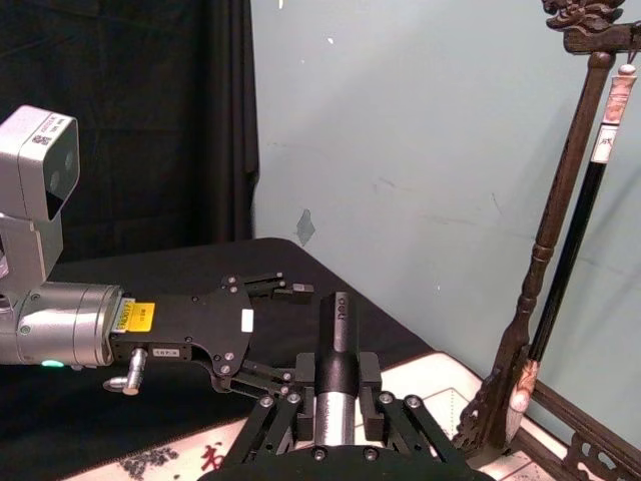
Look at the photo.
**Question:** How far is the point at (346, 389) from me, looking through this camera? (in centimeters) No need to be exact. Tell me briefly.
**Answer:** In this image, the depth of the point at (346, 389) is roughly 15 cm.

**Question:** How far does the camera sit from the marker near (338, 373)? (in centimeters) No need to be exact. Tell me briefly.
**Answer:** From where the picture was taken, the marker near (338, 373) is about 16 cm away.

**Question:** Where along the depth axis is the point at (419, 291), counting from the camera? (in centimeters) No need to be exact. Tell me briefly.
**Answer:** From the lens, the point at (419, 291) is about 52 cm away.

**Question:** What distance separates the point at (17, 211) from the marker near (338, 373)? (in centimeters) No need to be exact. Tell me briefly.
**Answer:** The 3D distance between the point at (17, 211) and the marker near (338, 373) comes to 17 cm.

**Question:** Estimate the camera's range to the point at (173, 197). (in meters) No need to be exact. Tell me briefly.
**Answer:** From where the picture was taken, the point at (173, 197) is about 0.89 m away.

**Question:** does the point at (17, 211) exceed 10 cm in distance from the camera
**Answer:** yes

